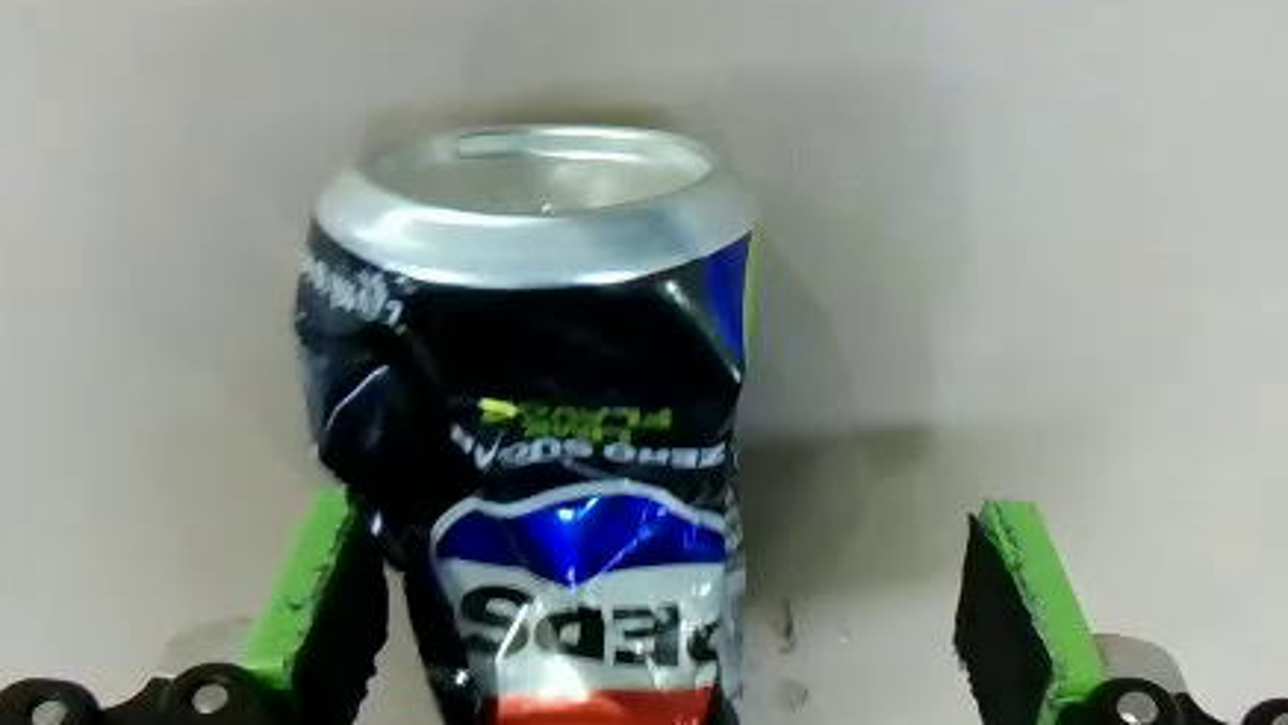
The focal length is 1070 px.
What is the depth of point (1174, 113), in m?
0.142
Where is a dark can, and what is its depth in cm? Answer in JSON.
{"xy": [526, 299], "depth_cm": 11.1}
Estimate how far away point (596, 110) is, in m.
0.144
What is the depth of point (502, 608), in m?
0.120
